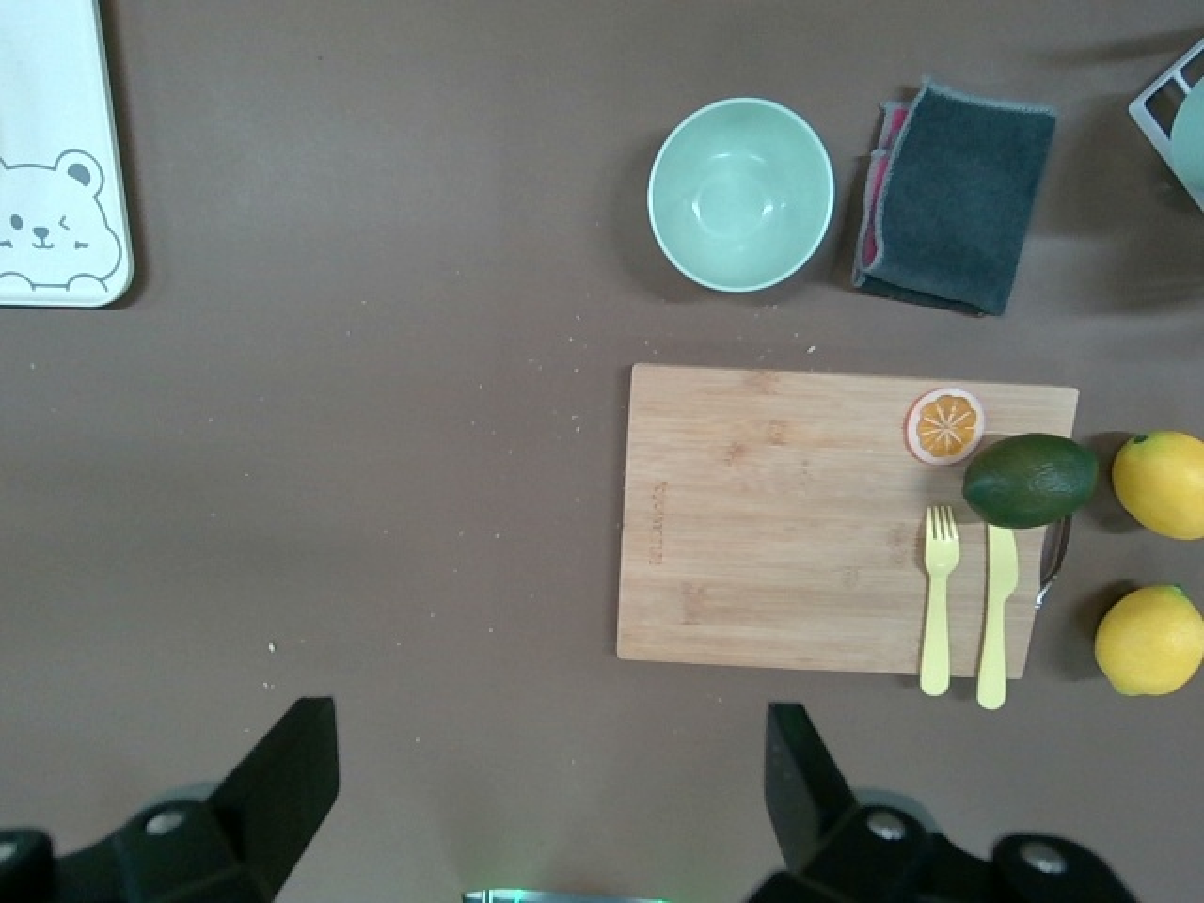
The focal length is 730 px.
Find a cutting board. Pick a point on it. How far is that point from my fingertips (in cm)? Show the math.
Where the fingertips would meet: at (558, 719), depth ≈ 16.4 cm
Cutting board: at (776, 493), depth ≈ 55.2 cm
Forward = object depth - fingertip depth = 55.2 - 16.4 = 38.8 cm
Right of the fingertips ≈ 13.9 cm
Down from the fingertips ≈ -3.0 cm
Straight-line distance = √(forward² + right² + down²) = √(38.8² + 13.9² + (-3.0)²) = 41.3 cm
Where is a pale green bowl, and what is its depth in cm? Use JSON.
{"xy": [742, 189], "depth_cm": 50.2}
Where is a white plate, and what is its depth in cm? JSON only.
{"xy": [64, 224], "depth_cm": 53.7}
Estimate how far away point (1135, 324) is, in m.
0.528
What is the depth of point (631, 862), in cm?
64.7
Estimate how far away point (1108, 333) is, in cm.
53.1
